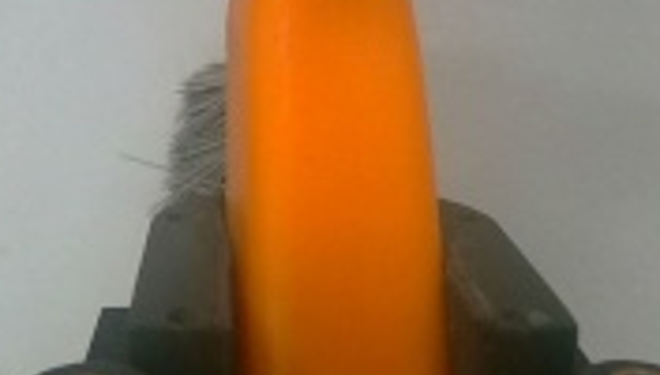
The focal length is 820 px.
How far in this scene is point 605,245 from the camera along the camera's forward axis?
0.444ft

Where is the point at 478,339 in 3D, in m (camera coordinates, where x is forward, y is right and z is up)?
(0.075, 0.013, -0.014)

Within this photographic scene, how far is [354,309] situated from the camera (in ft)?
0.26

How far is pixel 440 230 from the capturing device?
0.307 ft

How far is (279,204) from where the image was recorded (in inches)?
3.06

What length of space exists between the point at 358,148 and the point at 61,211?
0.329 feet

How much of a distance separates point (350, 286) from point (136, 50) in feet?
0.36

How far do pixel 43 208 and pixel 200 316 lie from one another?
0.333 ft

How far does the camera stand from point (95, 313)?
152mm

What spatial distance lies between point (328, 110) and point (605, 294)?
7.3cm

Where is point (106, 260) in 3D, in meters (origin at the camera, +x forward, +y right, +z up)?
(0.156, -0.044, -0.014)

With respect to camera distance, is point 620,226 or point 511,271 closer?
point 511,271

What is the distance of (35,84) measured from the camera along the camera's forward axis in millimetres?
175

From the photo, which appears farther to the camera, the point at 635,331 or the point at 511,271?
the point at 635,331

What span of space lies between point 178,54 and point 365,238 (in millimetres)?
100

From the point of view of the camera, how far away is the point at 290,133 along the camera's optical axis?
0.259 feet

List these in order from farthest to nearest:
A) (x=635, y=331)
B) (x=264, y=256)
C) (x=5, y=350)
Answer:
(x=5, y=350), (x=635, y=331), (x=264, y=256)

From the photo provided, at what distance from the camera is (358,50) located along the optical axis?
0.08 metres

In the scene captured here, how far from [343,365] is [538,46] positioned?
0.09 meters

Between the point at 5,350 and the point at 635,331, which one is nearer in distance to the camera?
the point at 635,331

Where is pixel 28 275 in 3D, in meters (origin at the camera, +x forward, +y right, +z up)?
(0.159, -0.061, -0.018)

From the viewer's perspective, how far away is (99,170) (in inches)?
6.42

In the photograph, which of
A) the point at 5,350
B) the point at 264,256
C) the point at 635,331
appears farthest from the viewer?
the point at 5,350
